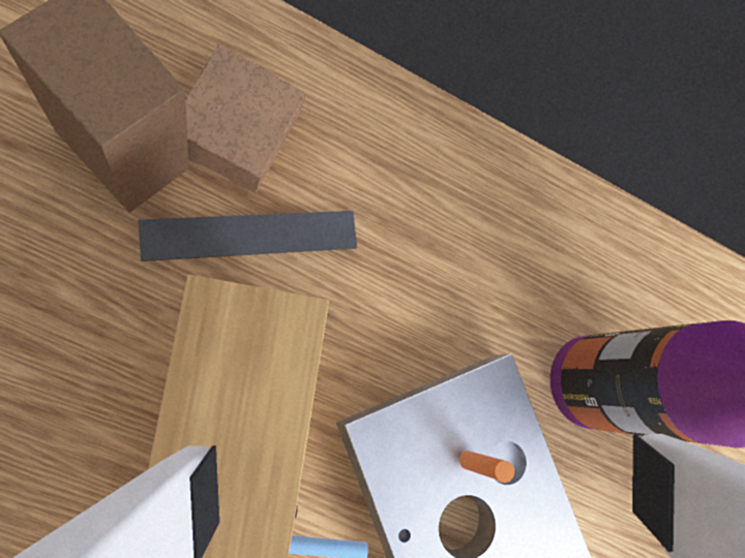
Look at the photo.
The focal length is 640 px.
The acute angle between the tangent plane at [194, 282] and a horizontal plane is 0 deg.
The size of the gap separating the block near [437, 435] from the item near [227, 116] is 0.163 m.
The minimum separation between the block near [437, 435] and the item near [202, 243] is 0.106 m.
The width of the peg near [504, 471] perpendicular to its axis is 0.012 m.
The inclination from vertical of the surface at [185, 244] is 90 deg.
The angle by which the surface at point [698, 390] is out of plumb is 29 deg.
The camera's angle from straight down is 17 deg.
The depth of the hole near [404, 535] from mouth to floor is 0.009 m.
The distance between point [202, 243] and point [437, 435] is 0.197 m.
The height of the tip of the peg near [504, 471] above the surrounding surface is 0.052 m.
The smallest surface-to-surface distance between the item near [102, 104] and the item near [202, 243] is 0.007 m.
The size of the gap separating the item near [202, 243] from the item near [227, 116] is 0.015 m.
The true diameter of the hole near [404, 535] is 0.008 m.
